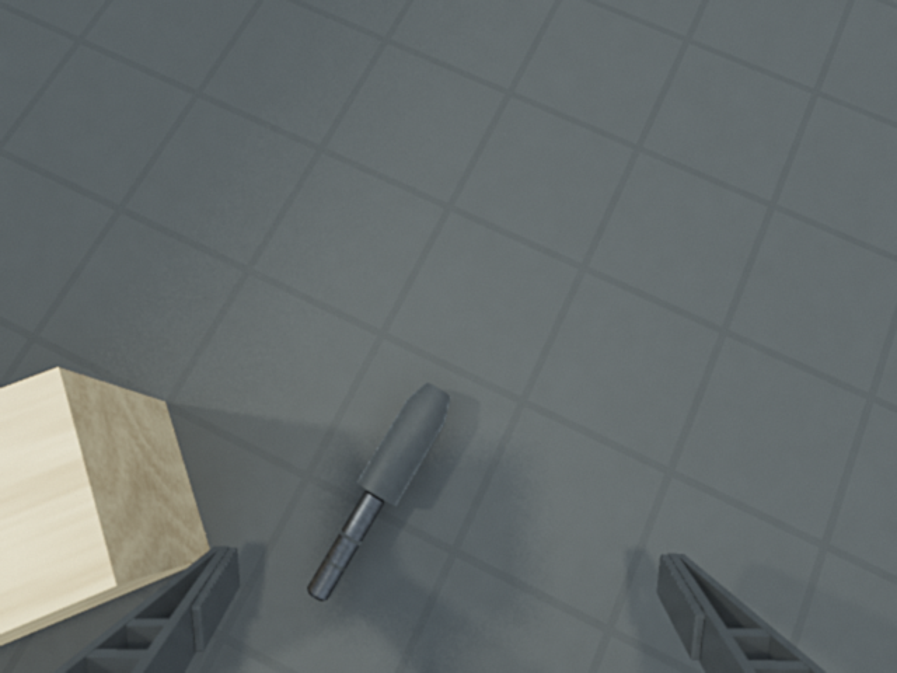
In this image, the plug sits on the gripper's left.
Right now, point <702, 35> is 19.3 centimeters from the gripper tips.
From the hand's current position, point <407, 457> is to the left.
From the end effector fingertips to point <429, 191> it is 11.4 centimeters.
